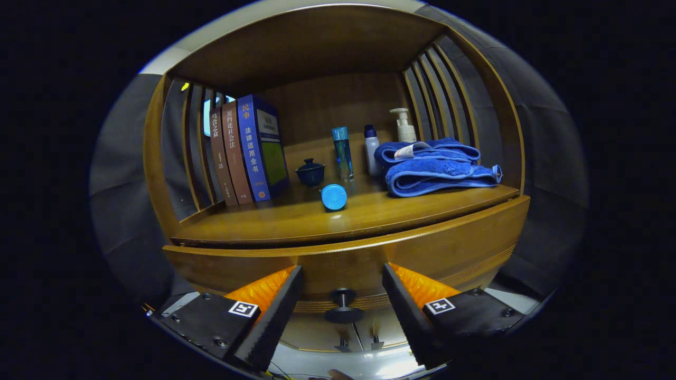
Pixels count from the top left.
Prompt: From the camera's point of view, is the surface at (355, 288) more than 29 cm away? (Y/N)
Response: N

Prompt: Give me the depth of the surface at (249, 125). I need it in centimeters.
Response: 29.1 cm

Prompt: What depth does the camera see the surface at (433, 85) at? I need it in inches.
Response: 10.4 in

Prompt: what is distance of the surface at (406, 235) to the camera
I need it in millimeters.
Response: 127 mm

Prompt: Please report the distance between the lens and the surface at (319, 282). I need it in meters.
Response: 0.130 m

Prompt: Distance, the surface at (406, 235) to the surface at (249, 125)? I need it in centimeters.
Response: 35.6 cm

